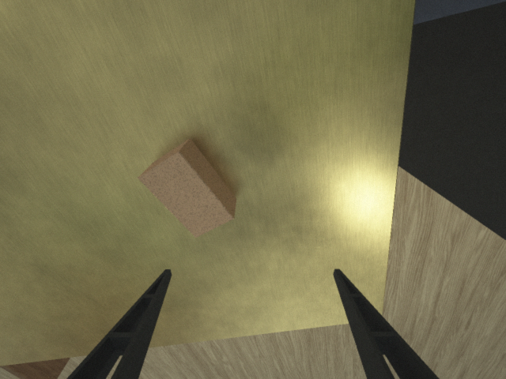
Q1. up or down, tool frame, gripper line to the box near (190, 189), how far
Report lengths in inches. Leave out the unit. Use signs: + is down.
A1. -0.7

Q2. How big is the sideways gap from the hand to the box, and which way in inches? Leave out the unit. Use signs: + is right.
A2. -2.2

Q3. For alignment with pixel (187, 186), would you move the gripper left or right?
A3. left

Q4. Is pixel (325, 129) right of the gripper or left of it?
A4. right

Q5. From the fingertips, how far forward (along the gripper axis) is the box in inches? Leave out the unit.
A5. 3.0

